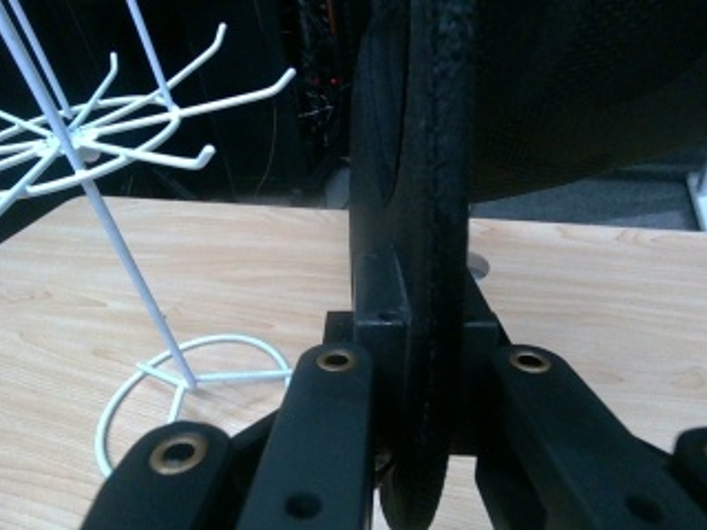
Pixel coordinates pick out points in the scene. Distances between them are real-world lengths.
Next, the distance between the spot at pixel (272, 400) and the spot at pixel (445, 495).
Approximately 0.132 m.
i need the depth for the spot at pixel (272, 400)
Estimated at 0.337 m.
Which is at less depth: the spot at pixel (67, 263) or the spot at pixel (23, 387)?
It looks like the spot at pixel (23, 387) is nearer.
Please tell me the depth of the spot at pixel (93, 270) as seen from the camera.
About 0.509 m.
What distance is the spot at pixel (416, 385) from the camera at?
Estimated at 0.070 m.
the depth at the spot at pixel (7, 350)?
The spot at pixel (7, 350) sits about 0.420 m away.
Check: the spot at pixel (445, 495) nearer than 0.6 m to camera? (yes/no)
Yes.
